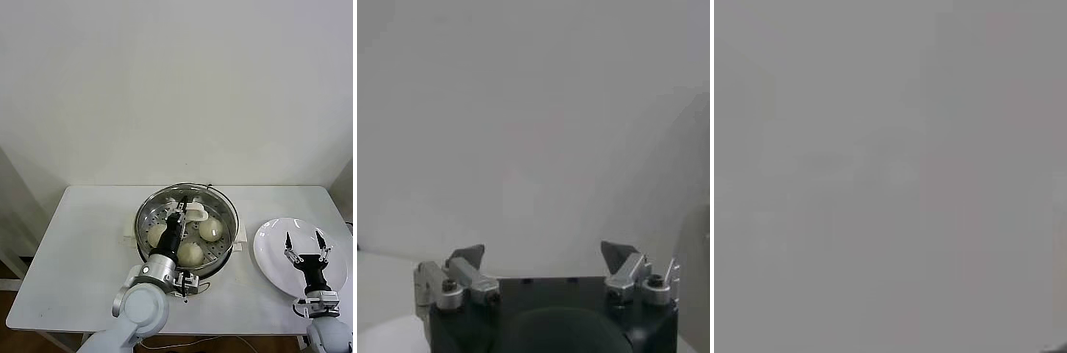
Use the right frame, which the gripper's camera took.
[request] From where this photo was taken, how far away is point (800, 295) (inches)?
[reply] It's about 21.4 inches away.
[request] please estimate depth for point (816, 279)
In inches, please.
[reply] 21.4 inches from the camera.
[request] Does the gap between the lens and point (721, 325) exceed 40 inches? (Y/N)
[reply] N
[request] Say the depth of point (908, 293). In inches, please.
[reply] Somewhere near 21.1 inches.
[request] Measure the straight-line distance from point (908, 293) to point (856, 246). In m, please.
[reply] ~0.054 metres
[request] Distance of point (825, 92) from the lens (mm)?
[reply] 574 millimetres.
